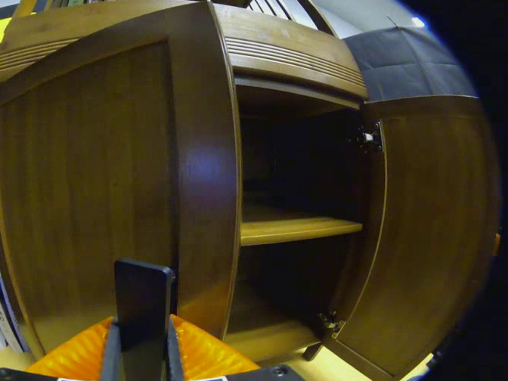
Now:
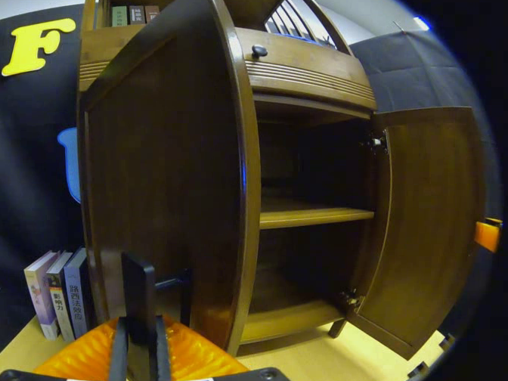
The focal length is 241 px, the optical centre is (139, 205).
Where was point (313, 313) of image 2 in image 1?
[286, 336]
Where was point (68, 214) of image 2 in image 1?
hidden
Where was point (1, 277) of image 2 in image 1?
out of view
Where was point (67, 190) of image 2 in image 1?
hidden
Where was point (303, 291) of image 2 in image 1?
[275, 310]
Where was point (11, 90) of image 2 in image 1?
out of view
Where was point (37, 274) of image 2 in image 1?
out of view
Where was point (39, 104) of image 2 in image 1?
out of view
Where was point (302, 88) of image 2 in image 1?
[269, 66]
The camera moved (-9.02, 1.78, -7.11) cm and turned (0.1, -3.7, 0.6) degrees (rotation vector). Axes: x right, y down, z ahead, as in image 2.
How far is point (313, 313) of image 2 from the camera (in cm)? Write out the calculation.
In image 1: (286, 336)
Lens distortion: too large to triangulate
Estimated depth: about 41.1 cm
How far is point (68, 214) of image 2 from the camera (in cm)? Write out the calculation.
In image 1: hidden, so can't triangulate
Estimated depth: about 79.3 cm
